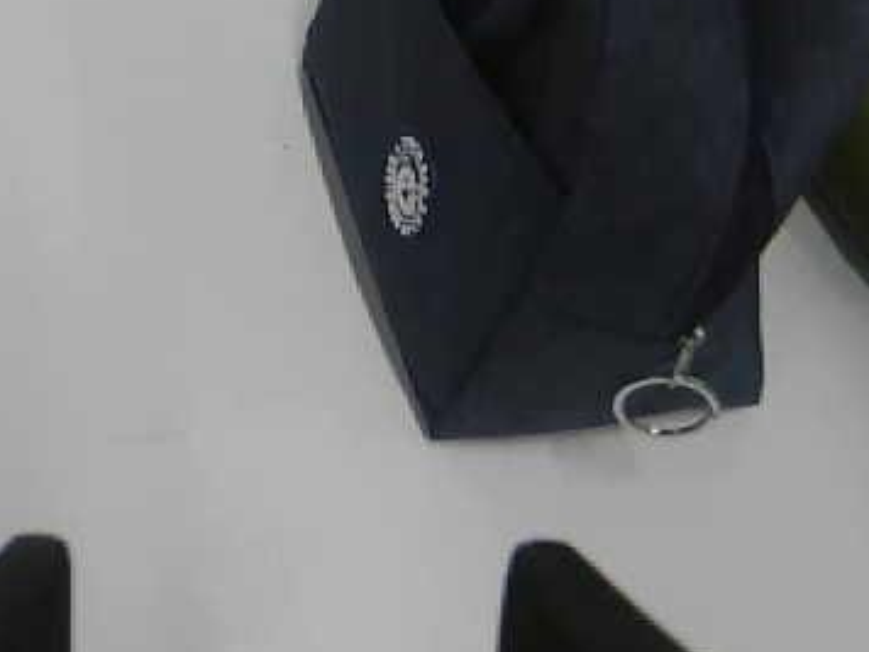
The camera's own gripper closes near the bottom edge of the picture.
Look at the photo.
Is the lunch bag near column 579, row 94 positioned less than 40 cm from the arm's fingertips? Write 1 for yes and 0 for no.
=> 1
